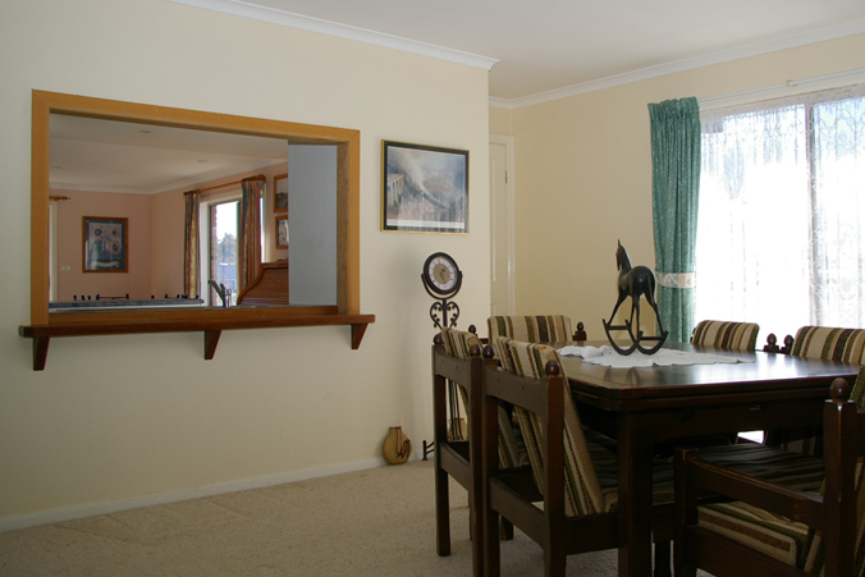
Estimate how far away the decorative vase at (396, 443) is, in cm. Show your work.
Opposite edges: (397, 425), (397, 464)
Real size ≈ 21.4 cm
Apparent size = 464 - 425 = 39 px
Focal length ≈ 770 px
Distance from the camera = focal length × real size / apparent size = 770 × 21.4 / 39 = 422.5 cm
